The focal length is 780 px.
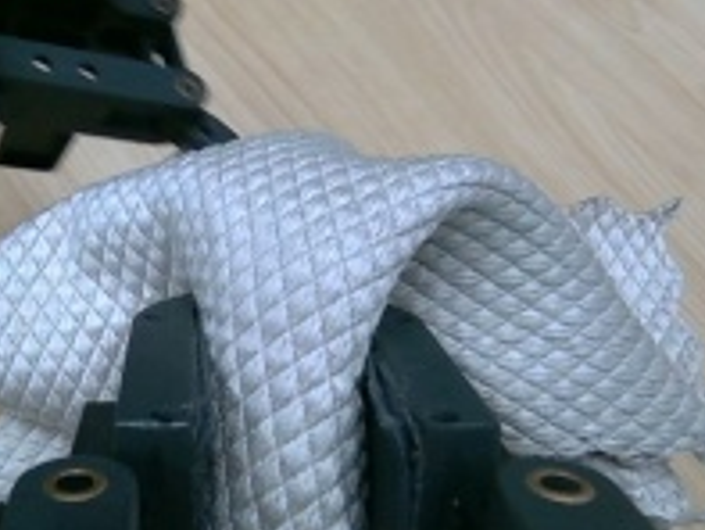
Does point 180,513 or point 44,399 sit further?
point 44,399

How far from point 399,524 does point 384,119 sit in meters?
0.271

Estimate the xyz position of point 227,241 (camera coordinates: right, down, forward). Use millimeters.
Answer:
(-15, -3, 91)

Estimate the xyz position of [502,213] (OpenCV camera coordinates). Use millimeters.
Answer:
(18, -6, 101)

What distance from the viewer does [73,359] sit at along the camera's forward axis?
9.5 centimetres

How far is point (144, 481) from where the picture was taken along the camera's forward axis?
70 mm

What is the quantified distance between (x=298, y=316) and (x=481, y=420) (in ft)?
0.072

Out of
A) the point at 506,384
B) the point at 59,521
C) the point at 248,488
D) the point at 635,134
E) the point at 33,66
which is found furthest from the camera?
the point at 635,134

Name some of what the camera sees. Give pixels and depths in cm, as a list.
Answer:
- white quilted cloth [341, 277]: 8.7 cm

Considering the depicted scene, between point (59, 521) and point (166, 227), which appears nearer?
point (59, 521)

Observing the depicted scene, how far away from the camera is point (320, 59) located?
35.0cm

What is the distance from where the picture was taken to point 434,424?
0.245 feet

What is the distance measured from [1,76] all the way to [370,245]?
10.3cm

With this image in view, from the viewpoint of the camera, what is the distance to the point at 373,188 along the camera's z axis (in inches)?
3.74

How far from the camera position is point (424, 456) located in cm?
7.4

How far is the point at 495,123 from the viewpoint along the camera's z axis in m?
0.338

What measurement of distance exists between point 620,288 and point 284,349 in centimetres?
6.5

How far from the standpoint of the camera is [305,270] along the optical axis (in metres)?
0.088
